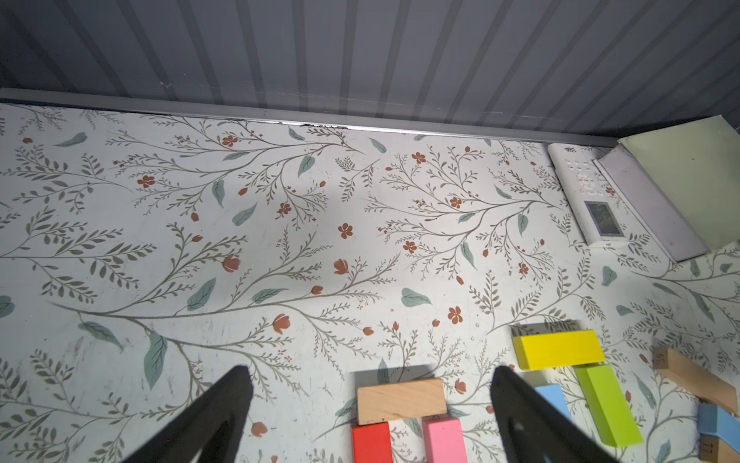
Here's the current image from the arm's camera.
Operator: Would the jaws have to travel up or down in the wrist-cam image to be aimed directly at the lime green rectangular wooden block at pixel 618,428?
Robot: Down.
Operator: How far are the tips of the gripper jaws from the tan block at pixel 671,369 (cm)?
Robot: Around 37.1cm.
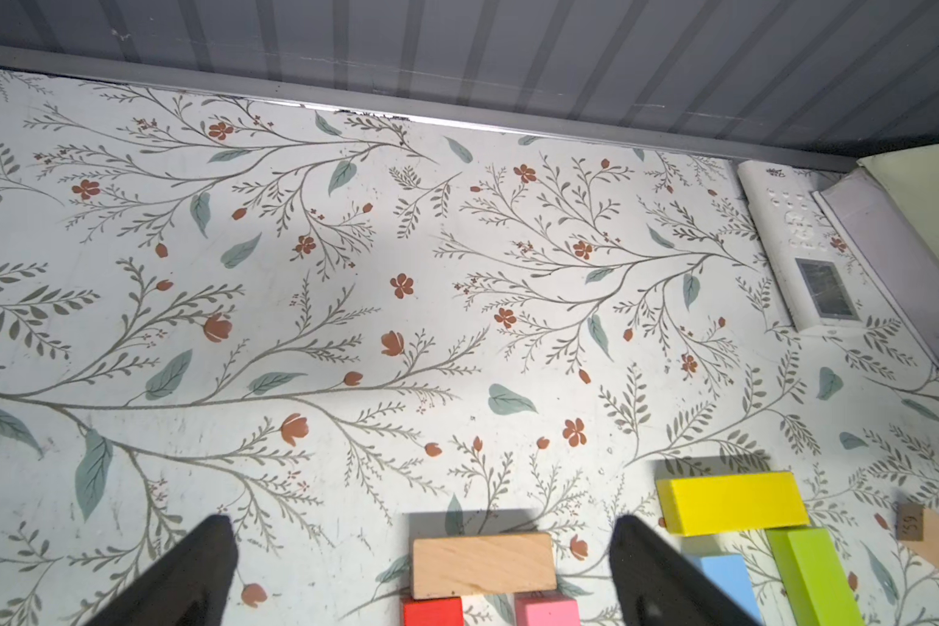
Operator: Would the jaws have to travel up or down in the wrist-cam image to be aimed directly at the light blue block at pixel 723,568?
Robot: Down.
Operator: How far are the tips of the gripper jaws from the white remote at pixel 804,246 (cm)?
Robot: Around 41.4cm.
